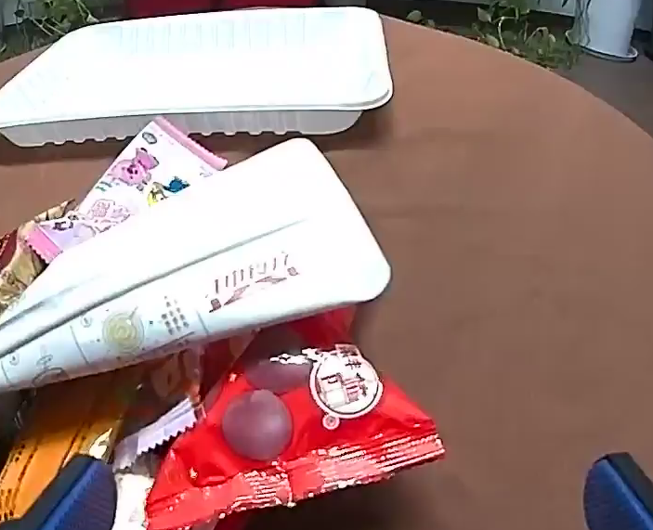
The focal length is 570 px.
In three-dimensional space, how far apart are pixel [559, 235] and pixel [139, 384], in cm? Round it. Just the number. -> 22
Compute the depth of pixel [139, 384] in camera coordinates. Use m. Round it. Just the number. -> 0.16
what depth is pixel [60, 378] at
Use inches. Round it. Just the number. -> 6
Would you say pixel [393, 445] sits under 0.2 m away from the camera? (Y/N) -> Y
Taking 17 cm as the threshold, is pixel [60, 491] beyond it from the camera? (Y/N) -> N
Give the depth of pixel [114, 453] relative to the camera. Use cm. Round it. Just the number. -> 16
